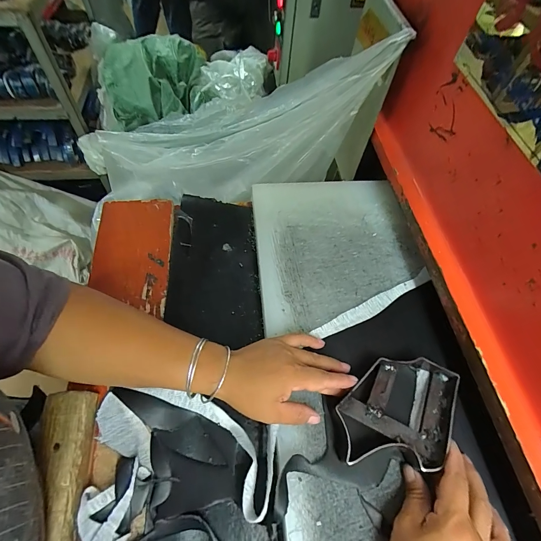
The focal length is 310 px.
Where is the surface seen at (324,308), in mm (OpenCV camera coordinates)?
(74, 52, 419)

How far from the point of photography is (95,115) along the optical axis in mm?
1196

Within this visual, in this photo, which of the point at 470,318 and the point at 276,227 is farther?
the point at 276,227

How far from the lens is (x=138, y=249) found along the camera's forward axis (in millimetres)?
456

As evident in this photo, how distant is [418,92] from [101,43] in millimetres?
971

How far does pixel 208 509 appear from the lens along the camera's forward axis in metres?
0.32

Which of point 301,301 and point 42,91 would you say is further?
point 42,91

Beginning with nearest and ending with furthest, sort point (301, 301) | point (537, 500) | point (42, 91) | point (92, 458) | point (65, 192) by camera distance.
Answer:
point (537, 500), point (92, 458), point (301, 301), point (42, 91), point (65, 192)

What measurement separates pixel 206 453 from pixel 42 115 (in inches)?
43.76

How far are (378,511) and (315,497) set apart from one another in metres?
0.06

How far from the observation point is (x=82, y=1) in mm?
1261

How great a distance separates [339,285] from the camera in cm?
43.8

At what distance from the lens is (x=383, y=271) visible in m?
0.45

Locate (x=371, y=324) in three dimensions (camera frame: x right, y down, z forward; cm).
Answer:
(13.5, 7.2, 41.0)

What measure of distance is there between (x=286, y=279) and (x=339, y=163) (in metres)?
0.41

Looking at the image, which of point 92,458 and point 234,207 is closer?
point 92,458

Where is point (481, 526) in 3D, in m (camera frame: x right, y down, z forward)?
(0.194, 0.236, 0.283)

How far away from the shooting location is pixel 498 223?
322 mm

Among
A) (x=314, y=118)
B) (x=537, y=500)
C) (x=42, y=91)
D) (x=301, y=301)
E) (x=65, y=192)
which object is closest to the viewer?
(x=537, y=500)

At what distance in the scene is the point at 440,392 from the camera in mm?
352

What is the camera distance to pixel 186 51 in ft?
3.01

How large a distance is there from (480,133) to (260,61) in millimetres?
955

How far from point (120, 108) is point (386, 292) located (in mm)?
967
